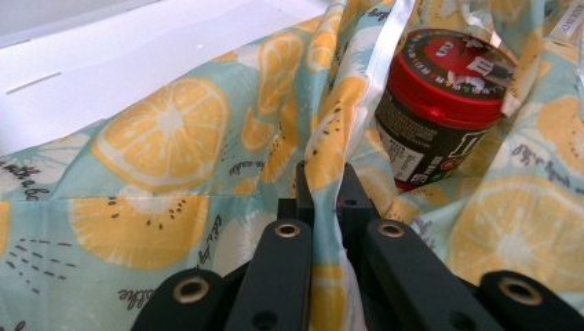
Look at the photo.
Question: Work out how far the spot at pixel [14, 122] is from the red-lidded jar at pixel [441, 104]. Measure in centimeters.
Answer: 25.9 centimeters

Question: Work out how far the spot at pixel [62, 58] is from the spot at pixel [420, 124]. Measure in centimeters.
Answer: 27.0 centimeters

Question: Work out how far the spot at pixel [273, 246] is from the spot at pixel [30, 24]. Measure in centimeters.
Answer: 29.4 centimeters

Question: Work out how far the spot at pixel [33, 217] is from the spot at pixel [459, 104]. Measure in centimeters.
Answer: 17.2 centimeters

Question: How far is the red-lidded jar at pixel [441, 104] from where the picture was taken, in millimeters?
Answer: 144 millimeters

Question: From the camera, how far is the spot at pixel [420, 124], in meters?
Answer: 0.153 meters

